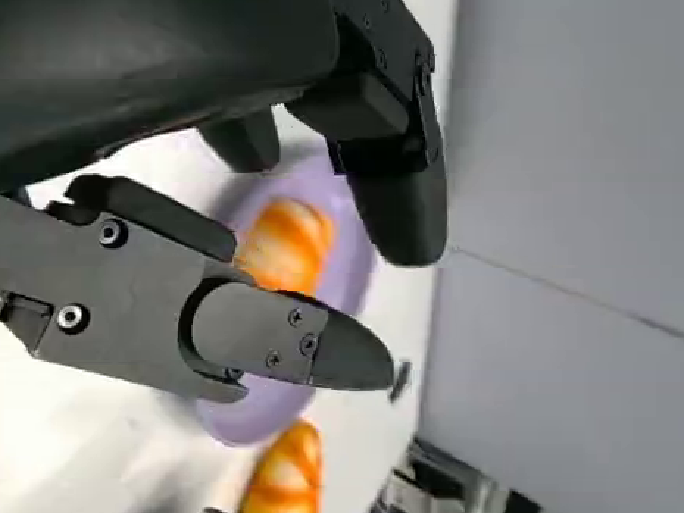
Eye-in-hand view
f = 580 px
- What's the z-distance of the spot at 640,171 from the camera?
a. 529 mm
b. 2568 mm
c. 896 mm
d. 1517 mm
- a. 529 mm
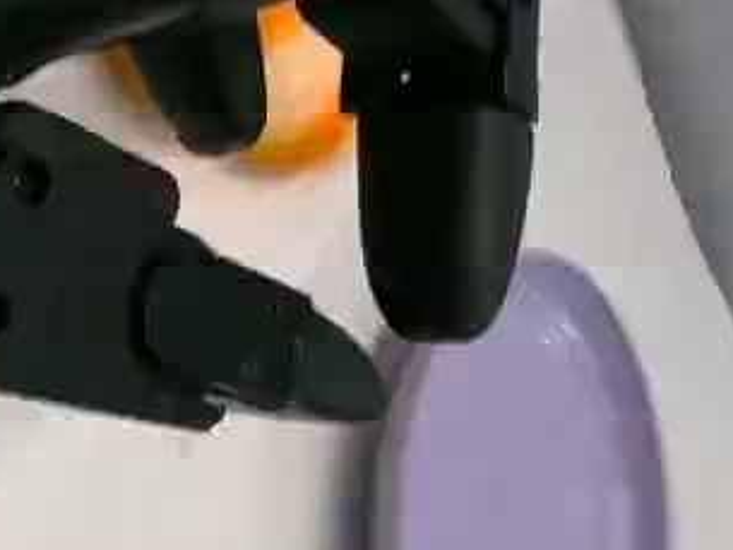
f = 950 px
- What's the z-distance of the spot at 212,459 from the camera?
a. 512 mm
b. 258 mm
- b. 258 mm
